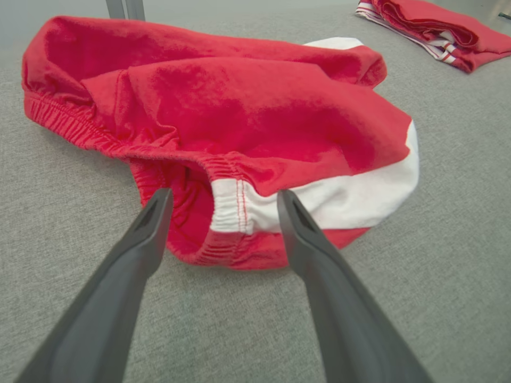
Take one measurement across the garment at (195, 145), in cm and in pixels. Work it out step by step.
Actual span ≈ 21.3 cm
Opposite edges: (59, 134), (417, 164)
Span in the image = √((417 − 59)² + (164 − 134)²) = 359 px
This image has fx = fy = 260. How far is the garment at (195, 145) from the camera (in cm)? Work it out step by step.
Distance = focal length × actual span ÷ span in the image = 260 × 21.3 ÷ 359 = 15.4 cm
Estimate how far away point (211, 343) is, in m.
0.13
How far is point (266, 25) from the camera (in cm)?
34.5
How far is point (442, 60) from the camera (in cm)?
31.6
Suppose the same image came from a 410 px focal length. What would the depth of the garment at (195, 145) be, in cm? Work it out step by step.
Distance = focal length × actual span ÷ span in the image = 410 × 21.3 ÷ 359 = 24.3 cm
